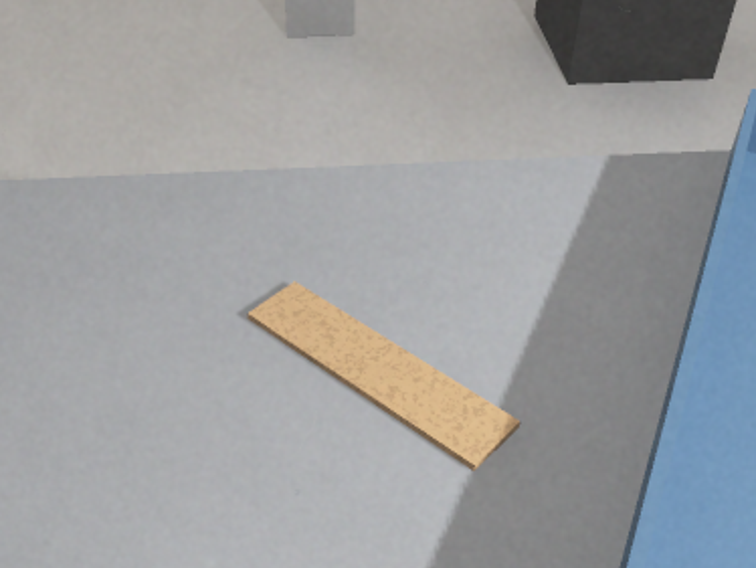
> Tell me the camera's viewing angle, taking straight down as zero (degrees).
49 degrees.
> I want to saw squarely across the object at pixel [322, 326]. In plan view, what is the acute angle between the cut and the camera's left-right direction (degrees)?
50 degrees.
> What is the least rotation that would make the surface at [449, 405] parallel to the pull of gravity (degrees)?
90 degrees.
